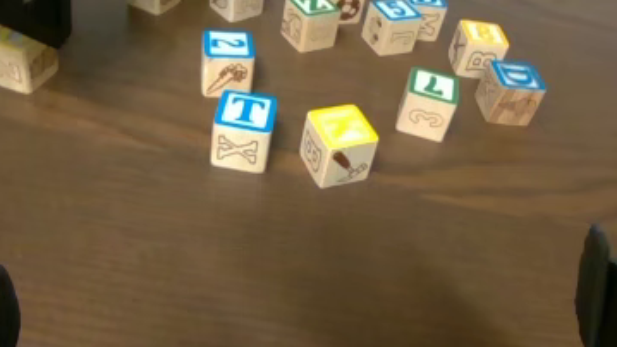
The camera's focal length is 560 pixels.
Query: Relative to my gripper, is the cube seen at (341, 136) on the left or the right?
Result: right
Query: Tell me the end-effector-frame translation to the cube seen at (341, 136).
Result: 24 mm to the right, 59 mm down, 181 mm forward
